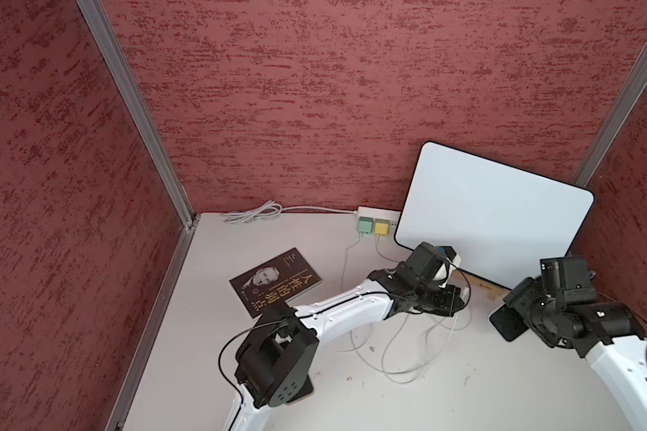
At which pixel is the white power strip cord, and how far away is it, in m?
(267, 210), 1.217 m
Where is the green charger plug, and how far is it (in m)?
(365, 224), 1.182 m
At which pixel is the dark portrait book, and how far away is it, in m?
(290, 267), 1.089 m
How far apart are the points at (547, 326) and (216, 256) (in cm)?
87.3
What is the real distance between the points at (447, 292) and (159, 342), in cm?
71.2
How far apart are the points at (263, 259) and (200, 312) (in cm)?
21.7
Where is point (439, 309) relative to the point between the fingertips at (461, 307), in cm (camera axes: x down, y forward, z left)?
-0.6, -8.0, 6.7
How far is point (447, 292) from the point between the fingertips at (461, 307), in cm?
10.5
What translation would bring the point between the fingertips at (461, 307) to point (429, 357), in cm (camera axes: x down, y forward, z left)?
12.9, 5.6, 6.2
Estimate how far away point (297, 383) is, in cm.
53.9
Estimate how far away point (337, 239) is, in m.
1.188
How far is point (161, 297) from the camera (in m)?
1.098
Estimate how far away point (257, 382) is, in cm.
54.1
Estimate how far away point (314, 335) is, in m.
0.533
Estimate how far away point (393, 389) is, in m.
0.894
